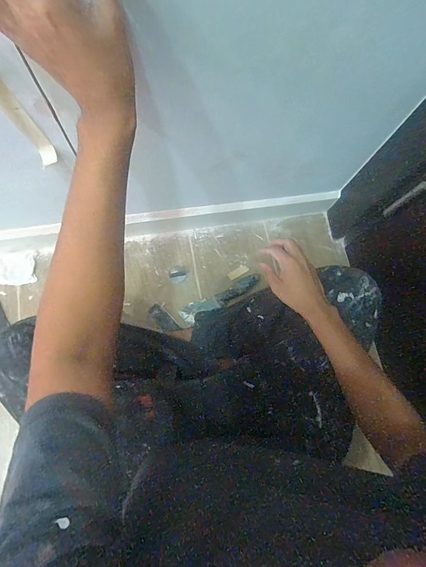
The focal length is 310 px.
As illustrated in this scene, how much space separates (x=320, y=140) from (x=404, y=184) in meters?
0.20

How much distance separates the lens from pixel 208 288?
2.723 ft

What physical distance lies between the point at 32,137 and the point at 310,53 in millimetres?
477

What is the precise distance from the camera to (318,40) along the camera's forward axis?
1.671 feet

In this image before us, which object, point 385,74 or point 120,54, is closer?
point 120,54

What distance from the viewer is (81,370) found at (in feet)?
0.98

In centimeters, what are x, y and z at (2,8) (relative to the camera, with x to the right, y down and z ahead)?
(-16.5, -21.8, 24.5)

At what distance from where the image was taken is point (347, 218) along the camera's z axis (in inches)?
32.48

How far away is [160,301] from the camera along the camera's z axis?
0.81 metres

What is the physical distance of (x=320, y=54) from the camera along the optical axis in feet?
1.71

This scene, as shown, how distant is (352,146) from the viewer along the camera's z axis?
651 millimetres

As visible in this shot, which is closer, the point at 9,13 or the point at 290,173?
the point at 9,13

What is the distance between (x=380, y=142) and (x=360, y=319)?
14.42 inches

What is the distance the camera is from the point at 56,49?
0.26 metres

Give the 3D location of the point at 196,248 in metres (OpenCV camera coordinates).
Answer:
(-0.044, -0.096, 0.853)

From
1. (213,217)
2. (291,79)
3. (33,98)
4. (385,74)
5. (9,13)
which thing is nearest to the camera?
(9,13)

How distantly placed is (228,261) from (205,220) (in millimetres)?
138

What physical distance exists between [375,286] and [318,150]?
33.0cm

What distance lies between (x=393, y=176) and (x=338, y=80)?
0.707ft

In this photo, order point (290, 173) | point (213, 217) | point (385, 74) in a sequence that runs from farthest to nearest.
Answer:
point (213, 217)
point (290, 173)
point (385, 74)

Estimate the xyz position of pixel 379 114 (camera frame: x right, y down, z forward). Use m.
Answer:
(0.315, -0.320, 0.563)

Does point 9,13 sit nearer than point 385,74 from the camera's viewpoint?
Yes

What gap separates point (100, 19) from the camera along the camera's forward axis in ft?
0.84
